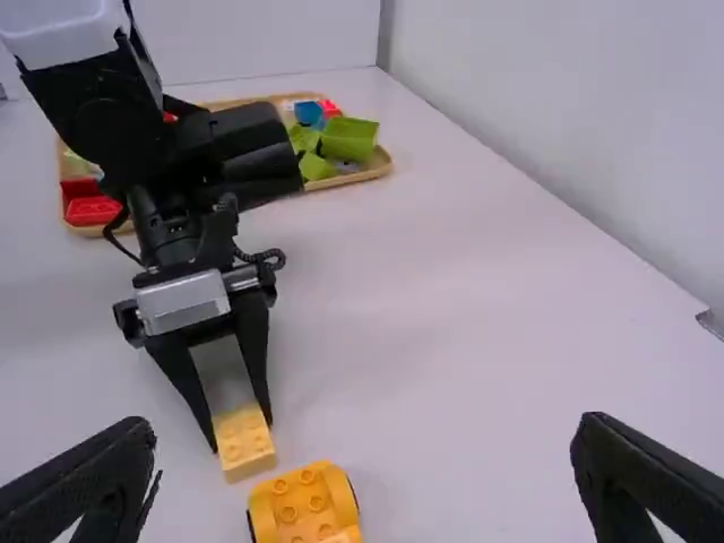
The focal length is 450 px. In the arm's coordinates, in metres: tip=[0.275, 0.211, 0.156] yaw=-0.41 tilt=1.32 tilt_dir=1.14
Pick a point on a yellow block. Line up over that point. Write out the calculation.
Yellow block: at (247, 453)
Where the gripper would land: below the image
Gap right in the image ≈ -0.061 m
Gap up in the image ≈ 0.088 m
Image right, in the arm's axes = (cos(yaw), sin(yaw)) = (cos(-0.41), sin(-0.41)) = (0.917, -0.399)
Image up, in the arm's axes = (-sin(yaw), cos(yaw)) = (0.399, 0.917)
Move = gap right * image right + gap up * image up = -0.061 * (0.917, -0.399) + 0.088 * (0.399, 0.917) = (-0.021, 0.105) m
Target = tip + move = (0.275, 0.211) + (-0.021, 0.105) = (0.254, 0.316) m
Distance to move = sqrt((-0.021)^2 + 0.105^2) = 0.107 m
Already lined up (within 0.02 m)? 0.107 >= 0.02, so no
